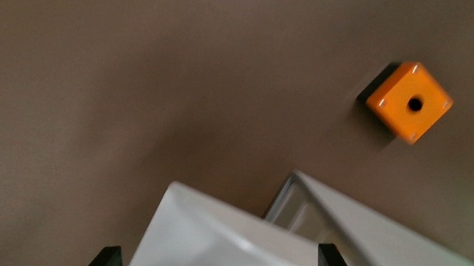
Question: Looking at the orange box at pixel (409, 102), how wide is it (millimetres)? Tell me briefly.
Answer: The orange box at pixel (409, 102) measures 82 millimeters across.

